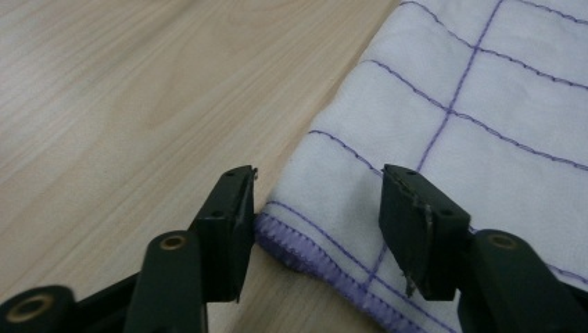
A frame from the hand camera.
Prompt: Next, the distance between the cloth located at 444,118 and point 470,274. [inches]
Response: 3.5 in

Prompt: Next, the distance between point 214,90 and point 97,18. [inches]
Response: 3.5 in

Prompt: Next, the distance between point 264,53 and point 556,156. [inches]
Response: 5.5 in

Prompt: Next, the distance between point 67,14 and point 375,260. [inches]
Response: 8.1 in

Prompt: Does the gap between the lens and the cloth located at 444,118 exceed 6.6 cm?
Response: Yes

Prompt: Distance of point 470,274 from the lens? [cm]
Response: 6.4 cm

